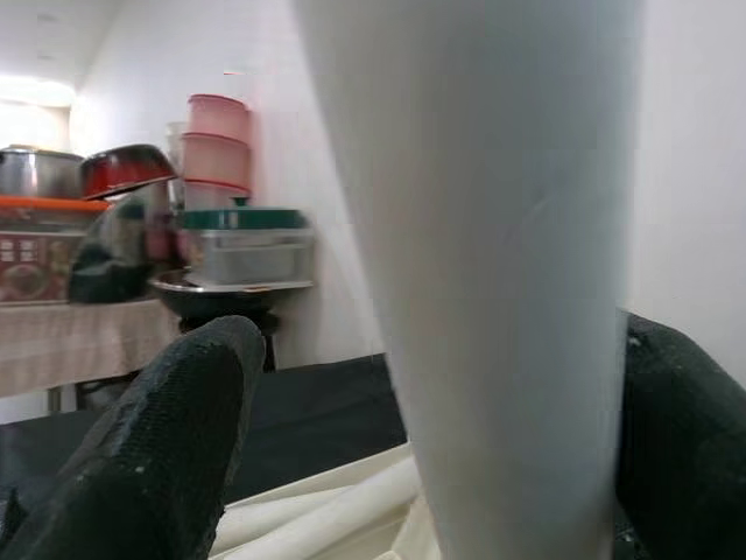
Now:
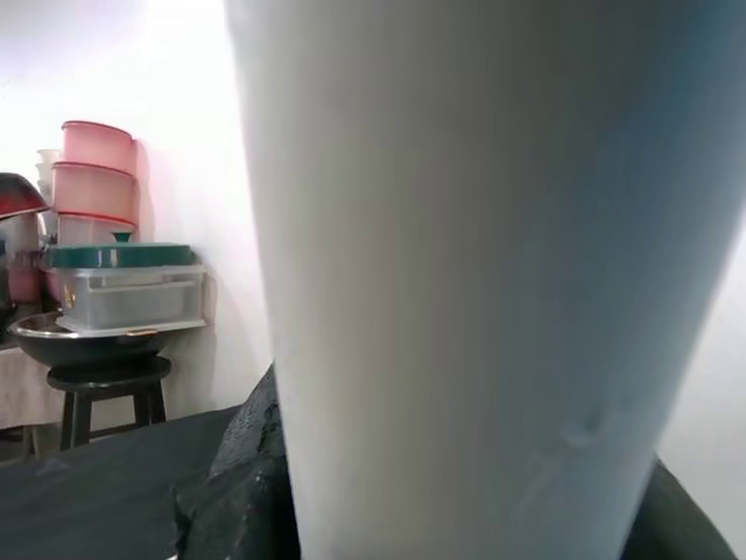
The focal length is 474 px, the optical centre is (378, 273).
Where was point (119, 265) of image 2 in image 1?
[239, 227]
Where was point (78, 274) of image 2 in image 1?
[204, 235]
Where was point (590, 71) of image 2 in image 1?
out of view
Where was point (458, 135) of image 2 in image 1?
out of view
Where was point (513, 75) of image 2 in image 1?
out of view
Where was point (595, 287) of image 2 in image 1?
out of view
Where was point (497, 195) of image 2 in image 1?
out of view
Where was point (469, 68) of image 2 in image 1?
out of view
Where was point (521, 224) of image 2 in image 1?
out of view
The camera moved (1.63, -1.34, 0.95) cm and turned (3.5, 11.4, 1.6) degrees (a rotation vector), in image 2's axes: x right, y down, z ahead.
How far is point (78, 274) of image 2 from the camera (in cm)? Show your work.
Same point in image 1: (204, 235)
Lens distortion: small
Corrected for the turn = (204, 235) rotated by (-3.5, -11.4, -1.6) degrees = (87, 269)
Parallax in x = 87 − 78 = 9 px, too small to triangulate
Depth ≈ 93.9 cm
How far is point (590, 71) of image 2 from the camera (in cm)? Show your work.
Same point in image 1: out of view, so can't triangulate
Depth ≈ 5.0 cm
